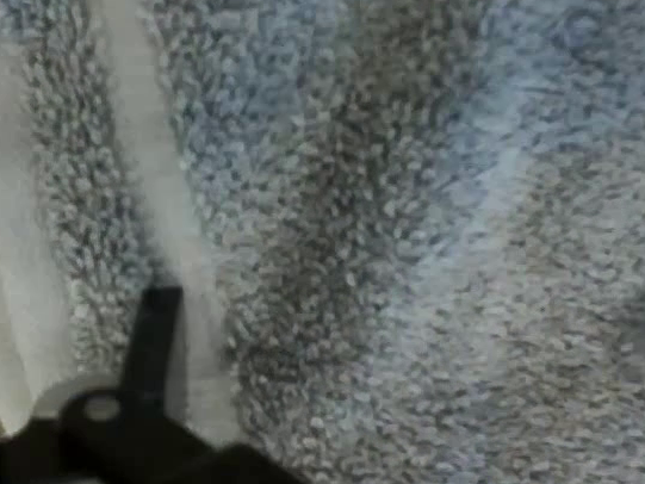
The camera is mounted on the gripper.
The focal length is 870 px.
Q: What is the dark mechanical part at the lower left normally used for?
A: Gripping and holding objects
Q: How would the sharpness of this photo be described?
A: Soft and somewhat blurry
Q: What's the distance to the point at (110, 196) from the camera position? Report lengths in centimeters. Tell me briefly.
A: Approximately 17.2 cm.
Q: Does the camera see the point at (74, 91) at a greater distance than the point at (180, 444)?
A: Yes
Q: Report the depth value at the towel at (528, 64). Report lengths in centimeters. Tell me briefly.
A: It's roughly 17.3 cm from the lens.
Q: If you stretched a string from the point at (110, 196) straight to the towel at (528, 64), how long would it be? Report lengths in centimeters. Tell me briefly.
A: ~8.7 cm
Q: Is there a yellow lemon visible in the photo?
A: No, there is no yellow lemon visible in the photo.
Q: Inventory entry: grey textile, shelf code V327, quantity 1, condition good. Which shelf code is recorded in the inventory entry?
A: The recorded shelf code is V327.
